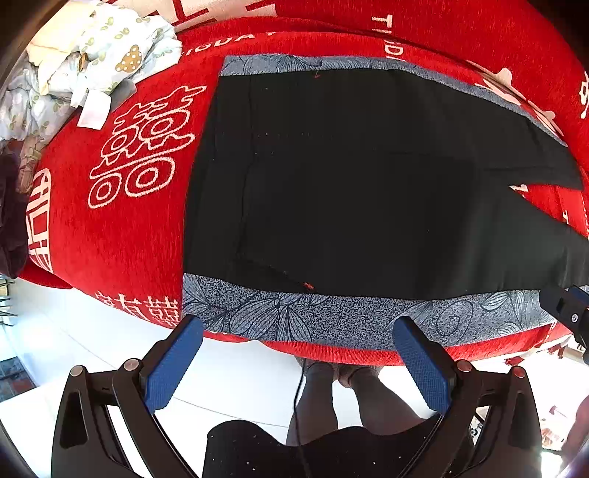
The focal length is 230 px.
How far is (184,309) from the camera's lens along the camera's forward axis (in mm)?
248

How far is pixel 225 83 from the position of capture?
0.283m

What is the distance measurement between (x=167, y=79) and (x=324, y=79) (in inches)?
12.00

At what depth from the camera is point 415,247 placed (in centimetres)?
23.0

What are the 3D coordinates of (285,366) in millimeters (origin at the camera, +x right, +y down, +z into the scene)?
(-50, 512, 873)

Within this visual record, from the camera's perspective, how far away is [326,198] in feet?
0.817

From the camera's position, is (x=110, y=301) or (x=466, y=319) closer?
(x=466, y=319)

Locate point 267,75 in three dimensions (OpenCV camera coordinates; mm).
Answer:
(-47, -278, 284)

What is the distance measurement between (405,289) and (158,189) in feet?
1.134

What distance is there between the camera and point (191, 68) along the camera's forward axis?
29.3 centimetres

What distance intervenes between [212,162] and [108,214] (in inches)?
8.26

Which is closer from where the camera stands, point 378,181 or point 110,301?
point 378,181

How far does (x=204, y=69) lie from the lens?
29.0cm

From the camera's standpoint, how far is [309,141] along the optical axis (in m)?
0.260

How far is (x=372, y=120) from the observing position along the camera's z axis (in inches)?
9.97

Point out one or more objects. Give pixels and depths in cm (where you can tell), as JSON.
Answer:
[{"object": "pale tiled floor", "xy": [236, 382], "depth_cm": 88.1}, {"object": "crumpled pale floral cloth", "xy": [107, 55]}]

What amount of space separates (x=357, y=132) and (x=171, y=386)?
30.5 cm
